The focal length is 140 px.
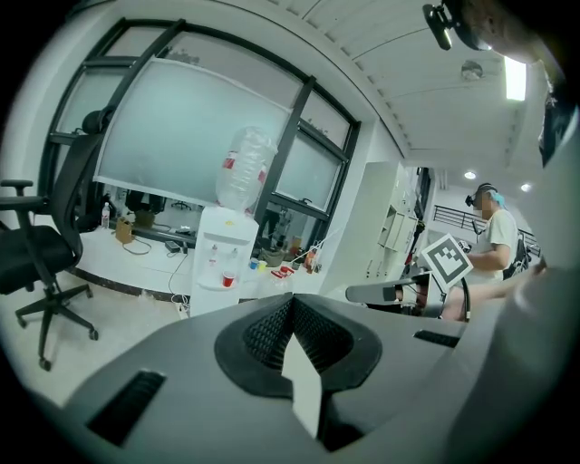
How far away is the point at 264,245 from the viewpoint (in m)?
1.71

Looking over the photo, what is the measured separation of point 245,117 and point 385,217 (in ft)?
5.55

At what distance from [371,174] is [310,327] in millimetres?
1803

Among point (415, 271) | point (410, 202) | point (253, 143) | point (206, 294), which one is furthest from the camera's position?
point (410, 202)

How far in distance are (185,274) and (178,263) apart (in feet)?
0.32

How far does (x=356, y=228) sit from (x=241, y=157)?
53.26 inches

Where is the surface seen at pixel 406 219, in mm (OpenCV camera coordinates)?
(1320, -122, 1288)

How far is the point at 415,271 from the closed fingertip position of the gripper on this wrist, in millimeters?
202

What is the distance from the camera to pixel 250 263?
1.23 meters

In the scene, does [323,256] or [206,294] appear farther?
[323,256]

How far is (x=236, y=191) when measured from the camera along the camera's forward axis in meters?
0.68

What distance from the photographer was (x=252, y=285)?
1176mm

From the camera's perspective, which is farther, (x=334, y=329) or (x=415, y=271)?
(x=415, y=271)

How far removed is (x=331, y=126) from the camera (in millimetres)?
1586

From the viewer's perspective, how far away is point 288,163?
55.12 inches

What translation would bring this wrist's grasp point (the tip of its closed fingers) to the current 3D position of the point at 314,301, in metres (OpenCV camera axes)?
(0.010, 0.000, -0.015)

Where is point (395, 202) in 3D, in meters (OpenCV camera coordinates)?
(1.149, -0.307, 1.272)

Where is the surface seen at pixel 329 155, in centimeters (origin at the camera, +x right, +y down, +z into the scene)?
(51.2, -99.3, 164.1)

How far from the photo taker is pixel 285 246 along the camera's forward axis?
194.0 cm

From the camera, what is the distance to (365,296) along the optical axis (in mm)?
186

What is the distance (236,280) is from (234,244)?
239 mm

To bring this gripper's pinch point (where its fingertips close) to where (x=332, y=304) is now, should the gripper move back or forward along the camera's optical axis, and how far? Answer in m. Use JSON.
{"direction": "back", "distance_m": 0.019}

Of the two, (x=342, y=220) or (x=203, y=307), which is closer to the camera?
(x=203, y=307)

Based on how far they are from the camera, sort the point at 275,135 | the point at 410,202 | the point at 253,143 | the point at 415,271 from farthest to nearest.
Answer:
1. the point at 410,202
2. the point at 275,135
3. the point at 253,143
4. the point at 415,271

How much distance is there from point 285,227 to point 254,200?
105.7 cm

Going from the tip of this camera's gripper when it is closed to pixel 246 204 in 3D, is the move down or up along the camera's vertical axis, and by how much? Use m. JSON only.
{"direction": "up", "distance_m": 0.198}

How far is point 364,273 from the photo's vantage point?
4.192 ft
